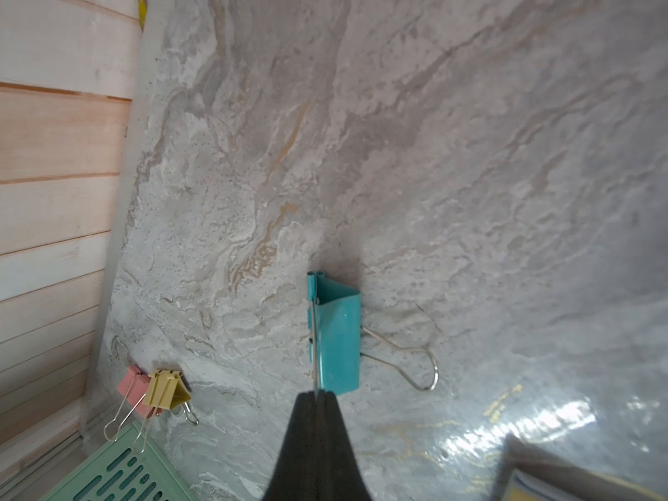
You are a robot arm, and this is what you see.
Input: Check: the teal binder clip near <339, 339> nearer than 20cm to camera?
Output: Yes.
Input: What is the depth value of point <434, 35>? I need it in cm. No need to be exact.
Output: 9cm.
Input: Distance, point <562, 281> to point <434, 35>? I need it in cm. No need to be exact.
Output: 8cm.
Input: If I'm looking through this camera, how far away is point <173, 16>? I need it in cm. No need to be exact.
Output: 13cm.
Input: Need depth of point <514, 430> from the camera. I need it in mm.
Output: 116mm.
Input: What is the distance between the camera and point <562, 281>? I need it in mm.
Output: 93mm.
